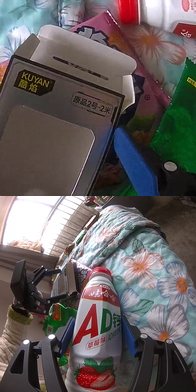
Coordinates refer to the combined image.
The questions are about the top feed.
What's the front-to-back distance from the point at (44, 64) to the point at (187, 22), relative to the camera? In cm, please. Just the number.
3.0
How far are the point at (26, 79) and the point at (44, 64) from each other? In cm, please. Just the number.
1.6
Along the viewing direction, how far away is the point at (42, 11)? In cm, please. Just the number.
16.0
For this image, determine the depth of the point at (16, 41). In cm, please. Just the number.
15.7
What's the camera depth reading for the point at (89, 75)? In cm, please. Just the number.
12.1
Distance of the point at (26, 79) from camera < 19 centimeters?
yep
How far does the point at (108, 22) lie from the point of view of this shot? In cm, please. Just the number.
15.9
